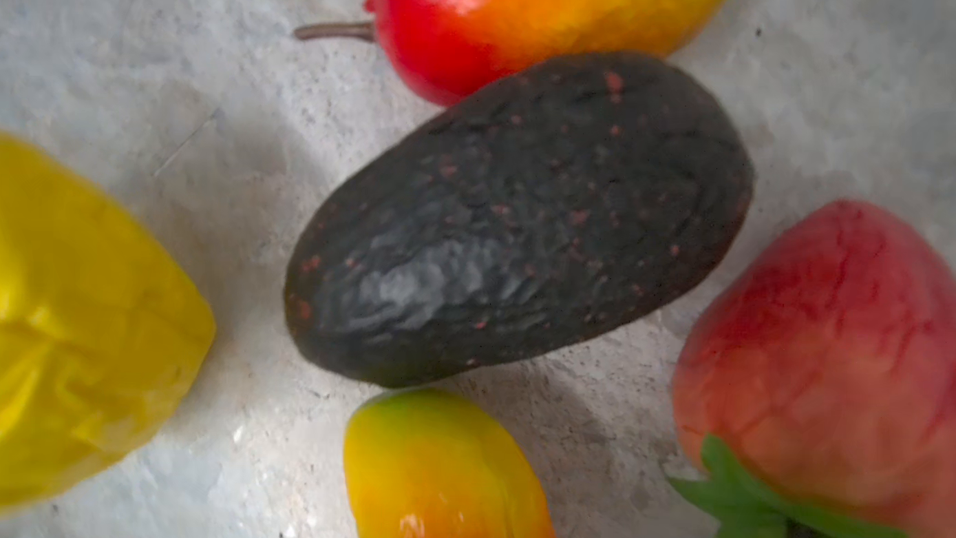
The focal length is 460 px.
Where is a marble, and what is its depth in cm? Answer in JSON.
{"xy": [922, 55], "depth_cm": 11.5}
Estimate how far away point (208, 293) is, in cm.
12.5
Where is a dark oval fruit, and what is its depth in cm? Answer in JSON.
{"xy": [559, 204], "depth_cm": 7.9}
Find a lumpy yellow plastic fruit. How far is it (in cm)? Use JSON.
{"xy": [23, 325], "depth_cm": 7.3}
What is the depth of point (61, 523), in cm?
12.9
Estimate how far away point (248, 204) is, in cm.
12.4
